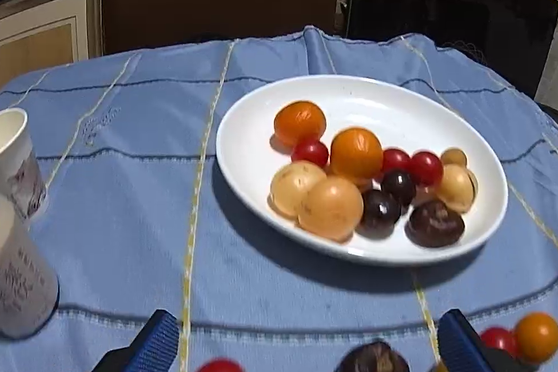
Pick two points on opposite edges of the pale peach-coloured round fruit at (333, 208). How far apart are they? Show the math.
Real size: about 3.9 cm
Endpoints: (306, 195), (359, 221)
Size in the image = sqrt((359 - 306)^2 + (221 - 195)^2) = 59 px
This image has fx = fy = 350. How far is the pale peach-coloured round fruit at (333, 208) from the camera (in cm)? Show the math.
Depth = focal length * real size / size in the image = 350 * 3.9 / 59 = 23.1 cm
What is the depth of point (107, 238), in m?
0.237
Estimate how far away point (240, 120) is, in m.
0.310
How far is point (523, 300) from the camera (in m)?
0.238
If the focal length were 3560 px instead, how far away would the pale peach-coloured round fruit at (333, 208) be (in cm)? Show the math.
Depth = focal length * real size / size in the image = 3560 * 3.9 / 59 = 235.3 cm
